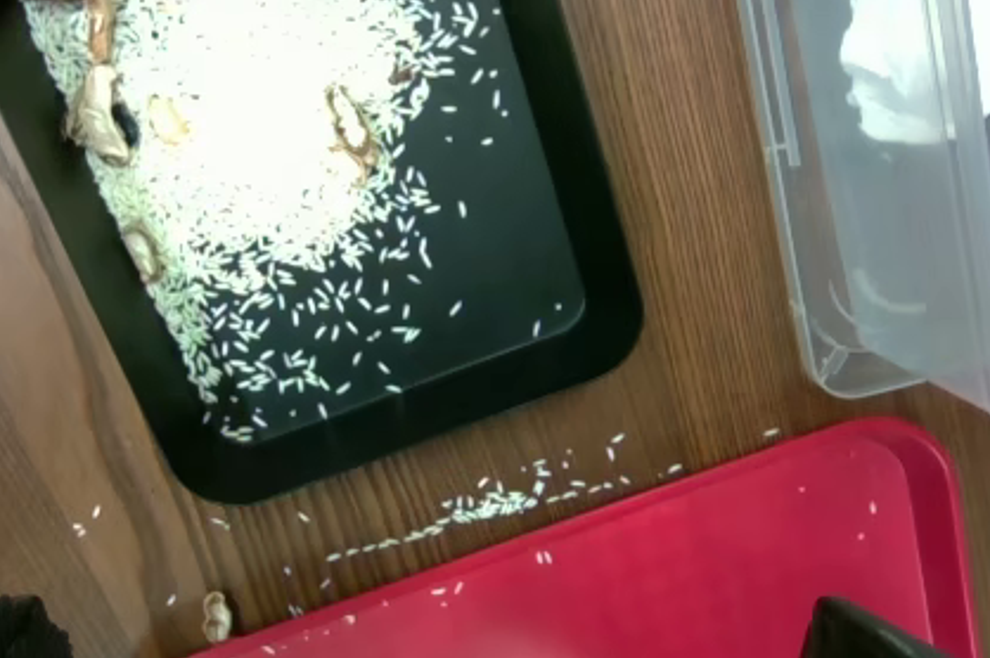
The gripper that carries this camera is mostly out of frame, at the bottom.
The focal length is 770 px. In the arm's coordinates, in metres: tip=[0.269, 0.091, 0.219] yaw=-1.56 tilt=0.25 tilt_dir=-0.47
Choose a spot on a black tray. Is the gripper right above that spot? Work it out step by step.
Black tray: pixel (531, 259)
Going straight down, the gripper lands at: (368, 318)
Error right in the picture ≈ 0.067 m
Error up in the picture ≈ 0.023 m
Picture right, in the arm's axes = (cos(yaw), sin(yaw)) = (cos(-1.56), sin(-1.56)) = (0.011, -1.000)
Picture up, in the arm's axes = (-sin(yaw), cos(yaw)) = (1.000, 0.011)
Move = error right · picture right + error up · picture up = 0.067 · (0.011, -1.000) + 0.023 · (1.000, 0.011) = (0.024, -0.067) m
Goal = tip + move = (0.269, 0.091) + (0.024, -0.067) = (0.293, 0.024) m
Length of the move = √(0.024² + (-0.067)²) = 0.071 m
Lined up (within 0.02 m)? 0.071 ≥ 0.02, so no
